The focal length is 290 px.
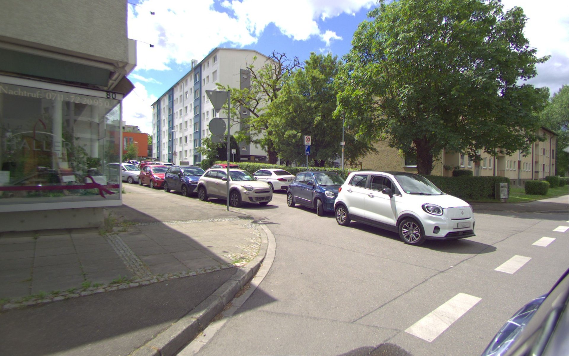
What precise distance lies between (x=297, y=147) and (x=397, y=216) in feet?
55.6

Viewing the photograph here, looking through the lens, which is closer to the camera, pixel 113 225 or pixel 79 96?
pixel 79 96

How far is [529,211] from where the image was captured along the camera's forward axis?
13.2 metres

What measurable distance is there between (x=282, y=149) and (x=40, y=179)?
20.4 m

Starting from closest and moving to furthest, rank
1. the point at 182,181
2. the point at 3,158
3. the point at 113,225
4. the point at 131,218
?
the point at 113,225 → the point at 131,218 → the point at 3,158 → the point at 182,181

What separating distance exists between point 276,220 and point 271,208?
2884mm

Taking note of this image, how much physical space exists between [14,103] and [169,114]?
183 feet

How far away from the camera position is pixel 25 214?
579cm

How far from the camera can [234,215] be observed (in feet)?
29.9

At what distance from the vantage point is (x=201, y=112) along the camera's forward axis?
4754cm

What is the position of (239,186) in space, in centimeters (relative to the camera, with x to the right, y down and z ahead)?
(-169, 47, 1200)

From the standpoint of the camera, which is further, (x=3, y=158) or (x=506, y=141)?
(x=506, y=141)

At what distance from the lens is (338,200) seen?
865 cm

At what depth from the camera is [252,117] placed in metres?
36.4

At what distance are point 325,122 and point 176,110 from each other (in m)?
45.7

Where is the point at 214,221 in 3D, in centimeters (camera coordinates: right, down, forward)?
(-184, 124, 817)

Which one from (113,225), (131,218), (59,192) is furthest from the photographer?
(131,218)

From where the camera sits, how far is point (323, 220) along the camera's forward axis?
29.8 feet

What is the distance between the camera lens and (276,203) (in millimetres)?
13114

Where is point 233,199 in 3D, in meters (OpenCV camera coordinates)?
(-1.97, 1.01, 12.24)

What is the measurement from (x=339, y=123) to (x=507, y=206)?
39.6 feet

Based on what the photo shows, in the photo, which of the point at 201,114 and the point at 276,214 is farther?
the point at 201,114

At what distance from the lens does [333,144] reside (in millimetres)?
23310
